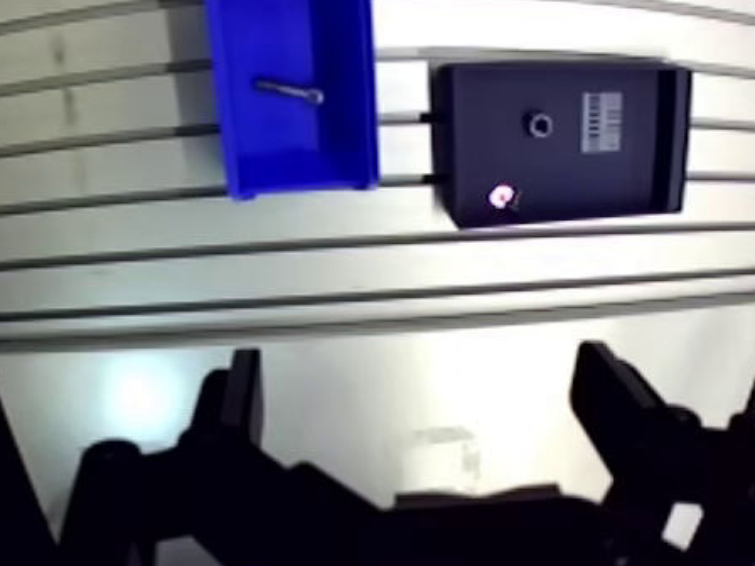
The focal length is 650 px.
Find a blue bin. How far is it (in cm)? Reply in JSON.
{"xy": [268, 162], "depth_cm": 47.6}
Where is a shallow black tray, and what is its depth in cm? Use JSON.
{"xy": [580, 174], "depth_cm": 49.4}
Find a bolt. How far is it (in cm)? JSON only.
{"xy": [289, 88], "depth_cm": 45.2}
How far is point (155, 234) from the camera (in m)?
0.512
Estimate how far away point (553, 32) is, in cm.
44.9
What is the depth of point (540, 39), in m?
0.452
